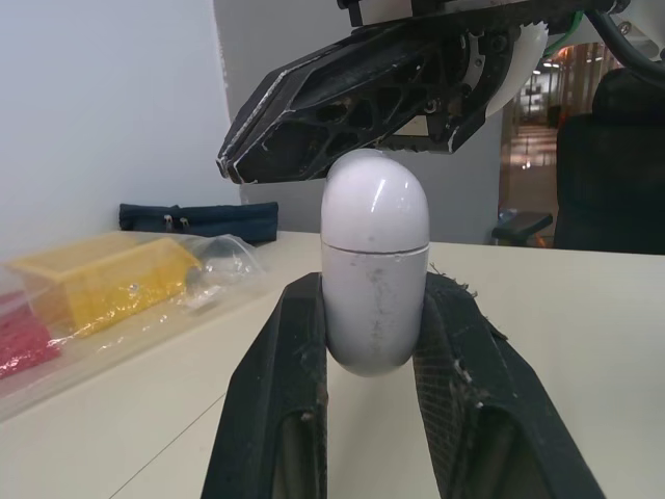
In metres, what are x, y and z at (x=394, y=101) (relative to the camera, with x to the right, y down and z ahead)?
(0.016, -0.042, 0.112)

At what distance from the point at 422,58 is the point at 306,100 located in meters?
0.04

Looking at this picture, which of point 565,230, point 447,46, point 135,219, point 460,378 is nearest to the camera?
point 460,378

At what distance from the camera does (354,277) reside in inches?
2.95

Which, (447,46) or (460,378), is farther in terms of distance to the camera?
(447,46)

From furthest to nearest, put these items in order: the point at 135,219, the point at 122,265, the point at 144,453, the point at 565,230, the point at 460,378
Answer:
the point at 565,230 > the point at 135,219 > the point at 122,265 > the point at 144,453 > the point at 460,378

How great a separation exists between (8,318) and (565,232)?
104.8cm

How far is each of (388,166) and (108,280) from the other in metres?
0.46

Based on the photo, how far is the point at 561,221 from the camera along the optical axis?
97.2 cm

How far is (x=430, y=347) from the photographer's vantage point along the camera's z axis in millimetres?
73

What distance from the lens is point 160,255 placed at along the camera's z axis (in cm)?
50.1

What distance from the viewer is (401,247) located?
0.07 metres

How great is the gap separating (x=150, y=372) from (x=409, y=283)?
36.0 cm

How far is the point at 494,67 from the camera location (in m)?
0.13

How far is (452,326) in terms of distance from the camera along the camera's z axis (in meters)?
0.07

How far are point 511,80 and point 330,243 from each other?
9.7 centimetres

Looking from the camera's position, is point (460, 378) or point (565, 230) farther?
point (565, 230)

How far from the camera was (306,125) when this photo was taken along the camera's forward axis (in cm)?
9.4

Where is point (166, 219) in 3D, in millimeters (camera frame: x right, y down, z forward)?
(-279, -53, 668)

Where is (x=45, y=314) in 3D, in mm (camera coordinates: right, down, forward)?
(-297, 63, 410)

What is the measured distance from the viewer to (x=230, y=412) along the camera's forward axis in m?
0.06

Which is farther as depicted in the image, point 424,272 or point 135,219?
point 135,219

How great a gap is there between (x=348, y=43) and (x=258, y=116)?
34 mm
